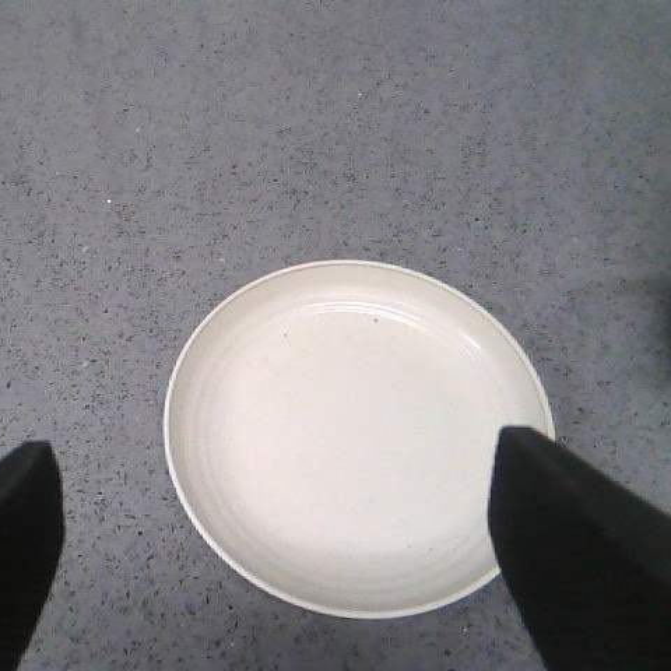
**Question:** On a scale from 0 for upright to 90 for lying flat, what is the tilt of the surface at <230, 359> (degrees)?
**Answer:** 67°.

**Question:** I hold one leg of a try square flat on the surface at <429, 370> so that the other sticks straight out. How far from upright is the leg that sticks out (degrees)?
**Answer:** 3°.

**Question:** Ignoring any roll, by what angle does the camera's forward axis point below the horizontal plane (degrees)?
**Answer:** 56°.

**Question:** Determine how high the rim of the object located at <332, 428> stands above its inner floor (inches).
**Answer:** 0.7 inches.

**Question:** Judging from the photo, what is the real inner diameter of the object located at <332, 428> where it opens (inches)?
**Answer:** 7.3 inches.

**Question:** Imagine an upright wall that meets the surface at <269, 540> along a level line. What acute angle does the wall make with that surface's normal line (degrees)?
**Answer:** 21°.

